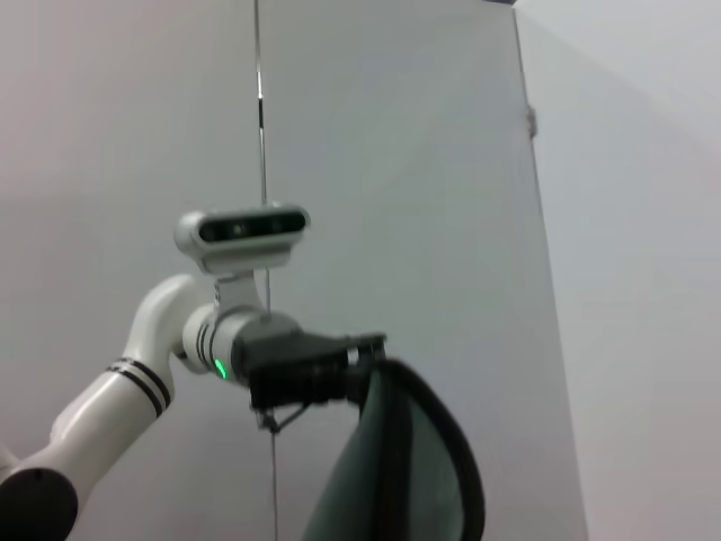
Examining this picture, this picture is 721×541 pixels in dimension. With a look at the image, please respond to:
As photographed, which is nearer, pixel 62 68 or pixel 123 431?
pixel 123 431

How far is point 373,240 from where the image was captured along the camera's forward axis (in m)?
0.903

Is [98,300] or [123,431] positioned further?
[98,300]

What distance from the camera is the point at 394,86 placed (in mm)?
978

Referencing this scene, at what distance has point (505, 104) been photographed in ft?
3.379

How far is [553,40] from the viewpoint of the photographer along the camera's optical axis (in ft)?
3.247

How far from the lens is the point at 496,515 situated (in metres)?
0.850

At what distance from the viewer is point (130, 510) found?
2.399ft

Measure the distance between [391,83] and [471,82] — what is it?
12.9cm

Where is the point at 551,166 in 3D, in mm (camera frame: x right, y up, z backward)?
(263, 152, -983)

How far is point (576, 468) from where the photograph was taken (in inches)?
35.56

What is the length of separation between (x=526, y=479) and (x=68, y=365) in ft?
1.864

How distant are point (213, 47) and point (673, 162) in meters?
0.589

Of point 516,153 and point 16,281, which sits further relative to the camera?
point 516,153

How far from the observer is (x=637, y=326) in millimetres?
813

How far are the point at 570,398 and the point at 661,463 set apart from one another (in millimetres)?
172

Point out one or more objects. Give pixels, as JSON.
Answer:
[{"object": "towel", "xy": [394, 473]}]

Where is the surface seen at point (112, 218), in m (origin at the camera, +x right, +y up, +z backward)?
(-0.303, 0.064, -0.811)
